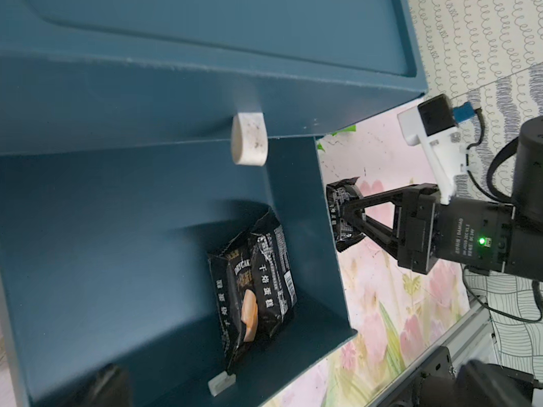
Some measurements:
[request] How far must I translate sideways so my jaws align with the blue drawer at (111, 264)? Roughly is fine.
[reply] Just about 11 centimeters left.
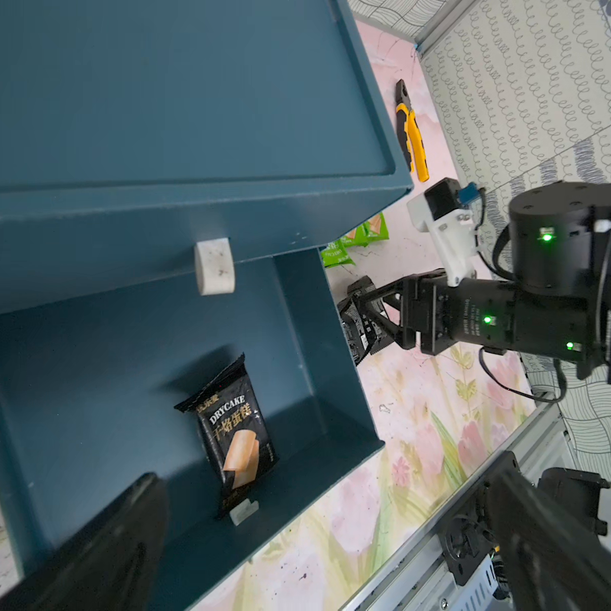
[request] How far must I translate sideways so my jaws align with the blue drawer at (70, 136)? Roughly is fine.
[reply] Just about 7 centimeters left.
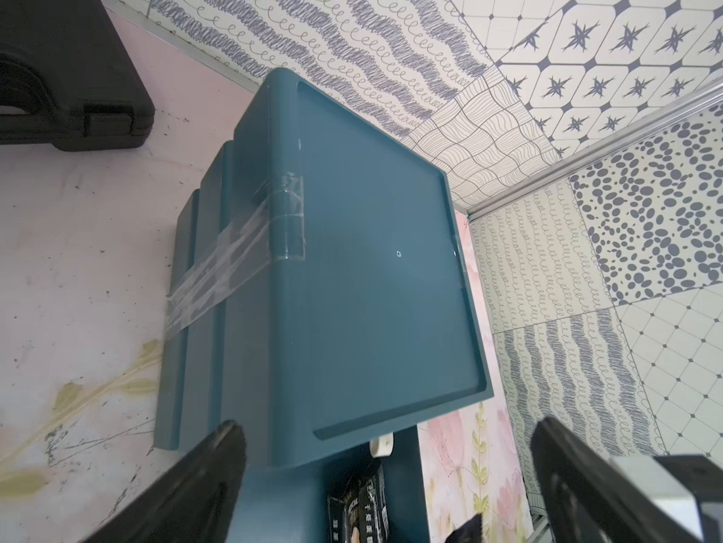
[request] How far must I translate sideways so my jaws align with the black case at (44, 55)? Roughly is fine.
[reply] Just about 27 centimeters left.
